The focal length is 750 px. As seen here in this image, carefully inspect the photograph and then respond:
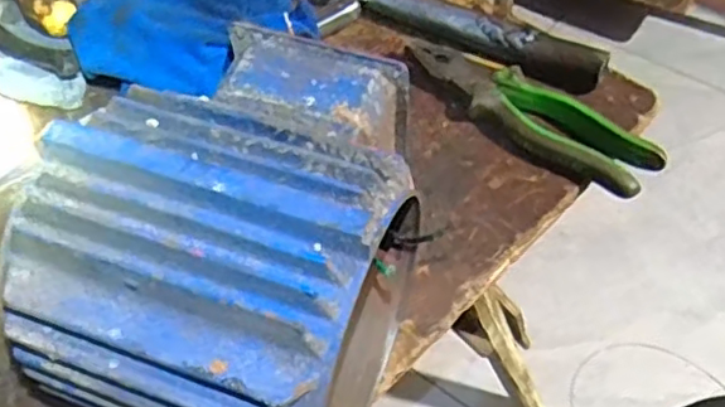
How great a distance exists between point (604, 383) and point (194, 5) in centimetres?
81.3

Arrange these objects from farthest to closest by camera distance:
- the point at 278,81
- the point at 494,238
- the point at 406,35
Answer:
the point at 406,35 → the point at 494,238 → the point at 278,81

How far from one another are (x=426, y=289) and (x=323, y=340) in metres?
0.178

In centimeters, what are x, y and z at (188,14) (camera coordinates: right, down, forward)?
(-11.5, -12.5, 49.8)

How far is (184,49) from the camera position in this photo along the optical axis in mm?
493

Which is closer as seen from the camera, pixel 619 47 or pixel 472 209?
pixel 472 209

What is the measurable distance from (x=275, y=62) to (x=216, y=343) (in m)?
0.166

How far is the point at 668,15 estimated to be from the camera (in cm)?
143.4

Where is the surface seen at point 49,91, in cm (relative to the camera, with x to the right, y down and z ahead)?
(-23.1, -8.3, 55.6)

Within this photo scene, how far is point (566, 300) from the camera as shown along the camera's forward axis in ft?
3.812

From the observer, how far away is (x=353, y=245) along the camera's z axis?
0.982ft

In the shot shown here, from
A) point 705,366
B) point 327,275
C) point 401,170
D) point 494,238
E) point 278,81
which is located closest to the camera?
point 327,275

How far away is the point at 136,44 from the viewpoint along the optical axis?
49.6 cm

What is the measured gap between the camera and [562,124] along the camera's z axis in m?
0.528

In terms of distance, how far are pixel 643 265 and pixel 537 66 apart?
0.706 metres

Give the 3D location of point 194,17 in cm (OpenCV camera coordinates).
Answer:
(-11.1, -12.3, 49.8)

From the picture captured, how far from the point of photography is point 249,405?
305mm

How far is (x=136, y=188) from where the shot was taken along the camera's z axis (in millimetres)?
328

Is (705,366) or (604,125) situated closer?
(604,125)

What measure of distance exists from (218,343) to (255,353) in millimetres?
16

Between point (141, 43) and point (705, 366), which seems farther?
point (705, 366)

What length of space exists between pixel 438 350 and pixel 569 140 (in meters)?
0.649

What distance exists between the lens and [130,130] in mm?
342
